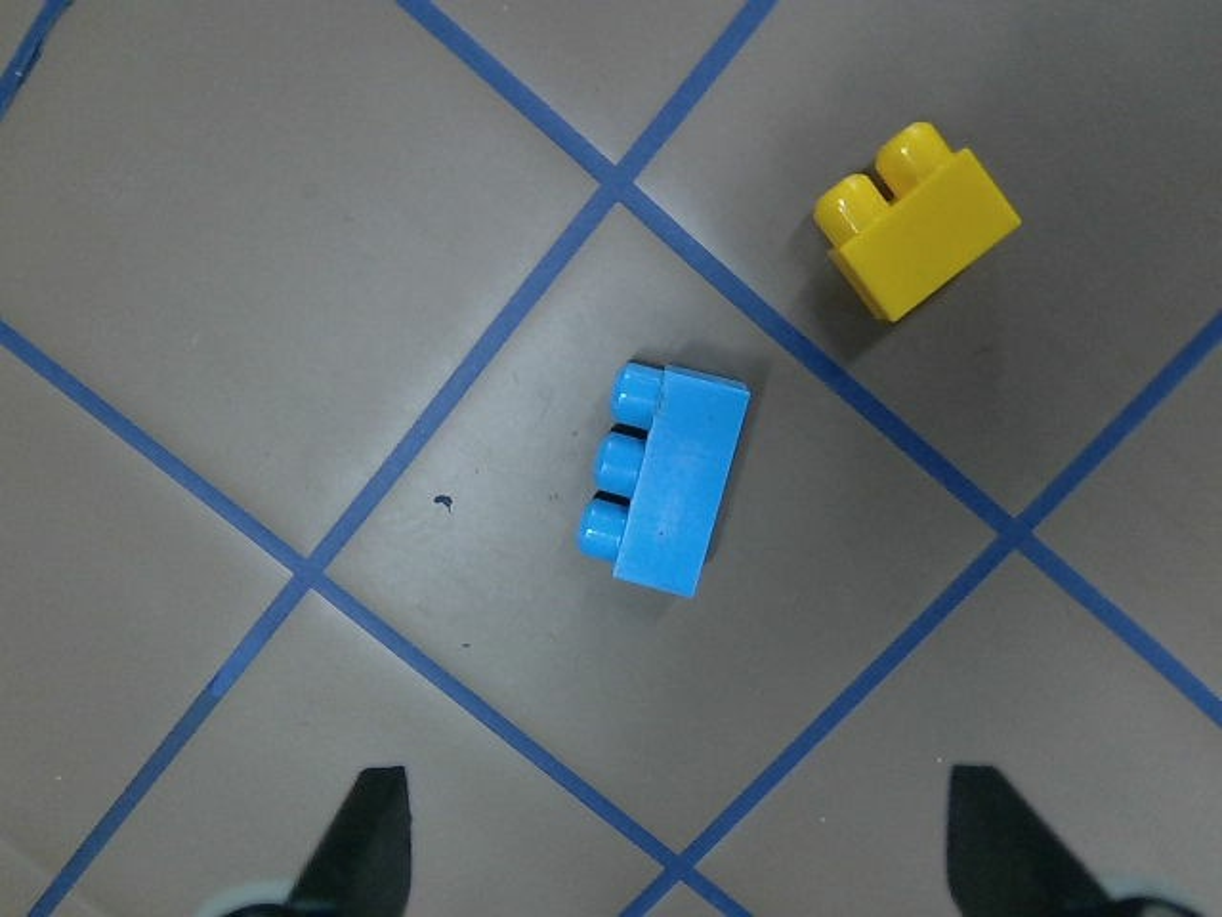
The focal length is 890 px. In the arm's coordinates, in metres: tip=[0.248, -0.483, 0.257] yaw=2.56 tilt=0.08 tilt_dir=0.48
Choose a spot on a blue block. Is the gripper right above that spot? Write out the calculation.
Blue block: at (669, 469)
Spot straight below the gripper: (669, 497)
Error right in the picture ~ 0.000 m
Error up in the picture ~ 0.012 m
Picture right, in the arm's axes = (cos(yaw), sin(yaw)) = (cos(2.56), sin(2.56)) = (-0.836, 0.549)
Picture up, in the arm's axes = (-sin(yaw), cos(yaw)) = (-0.549, -0.836)
Move = error right * picture right + error up * picture up = 0.000 * (-0.836, 0.549) + 0.012 * (-0.549, -0.836) = (-0.007, -0.010) m
Target = tip + move = (0.248, -0.483) + (-0.007, -0.010) = (0.241, -0.493) m
Length of the move = sqrt((-0.007)**2 + (-0.010)**2) = 0.012 m
Lined up (within 0.02 m)? 0.012 < 0.02, so yes
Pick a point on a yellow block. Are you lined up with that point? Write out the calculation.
Yellow block: at (898, 249)
Spot straight below the gripper: (669, 497)
Error right in the picture ~ 0.093 m
Error up in the picture ~ 0.103 m
Picture right, in the arm's axes = (cos(yaw), sin(yaw)) = (cos(2.56), sin(2.56)) = (-0.836, 0.549)
Picture up, in the arm's axes = (-sin(yaw), cos(yaw)) = (-0.549, -0.836)
Move = error right * picture right + error up * picture up = 0.093 * (-0.836, 0.549) + 0.103 * (-0.549, -0.836) = (-0.134, -0.035) m
Target = tip + move = (0.248, -0.483) + (-0.134, -0.035) = (0.114, -0.518) m
Length of the move = sqrt((-0.134)**2 + (-0.035)**2) = 0.138 m
Lined up (within 0.02 m)? 0.138 >= 0.02, so no
